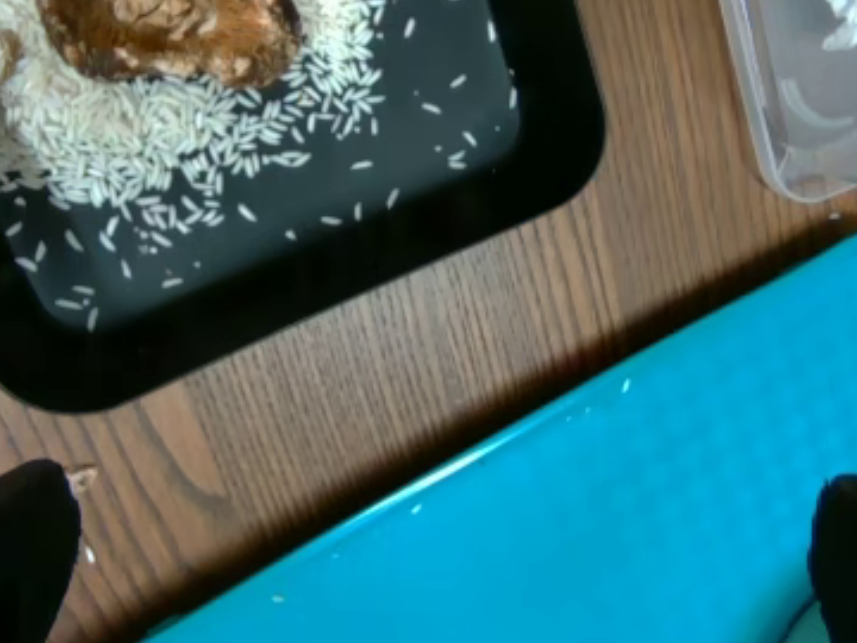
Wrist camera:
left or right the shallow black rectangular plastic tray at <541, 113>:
right
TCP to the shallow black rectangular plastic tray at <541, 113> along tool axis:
18.6cm
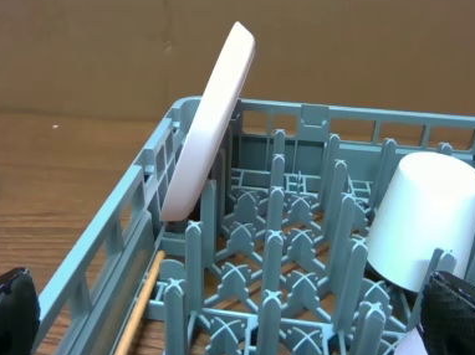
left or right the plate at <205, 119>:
left
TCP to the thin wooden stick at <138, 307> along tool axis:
13.9cm
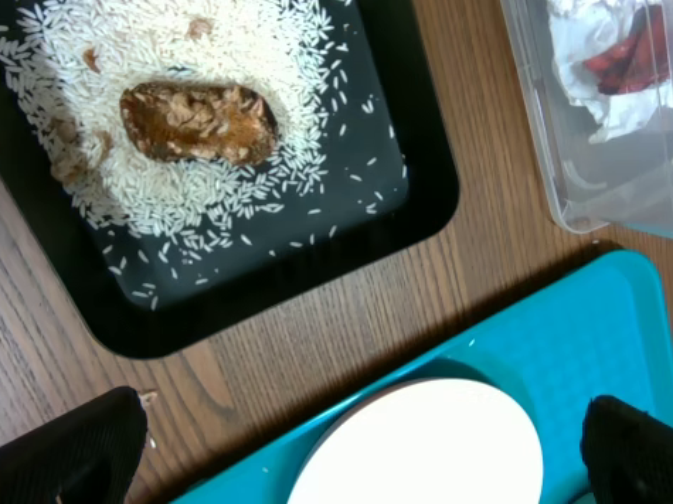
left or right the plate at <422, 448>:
right
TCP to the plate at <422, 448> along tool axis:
14.6cm
